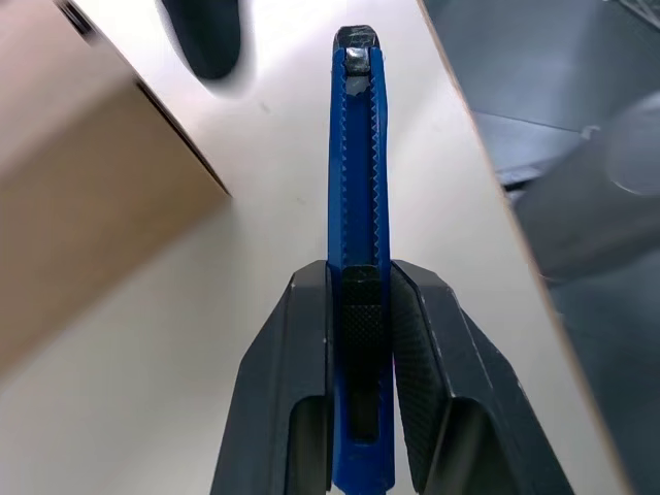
is there a blue cutter here
(yes/no) yes
Guess how far pixel 411,441 is from the lens. [metres] 0.07 m
Looking at this photo, is pixel 510,239 farther from the camera than pixel 342,422? (yes/no) yes
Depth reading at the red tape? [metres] red tape not found
